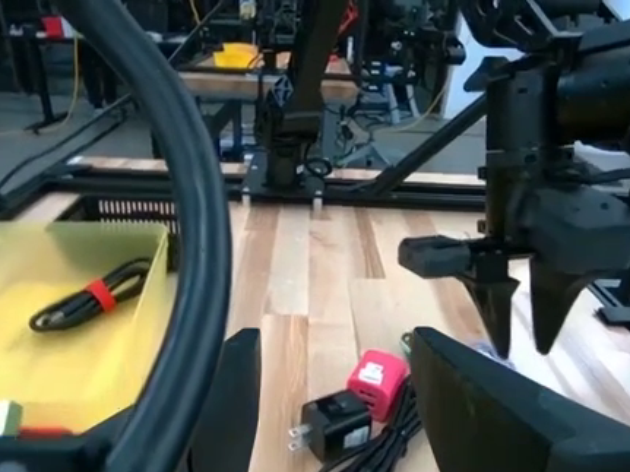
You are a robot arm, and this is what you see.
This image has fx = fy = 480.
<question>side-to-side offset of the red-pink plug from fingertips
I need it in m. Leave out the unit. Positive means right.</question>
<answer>+0.049</answer>
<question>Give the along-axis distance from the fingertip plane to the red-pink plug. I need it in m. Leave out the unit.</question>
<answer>0.197</answer>
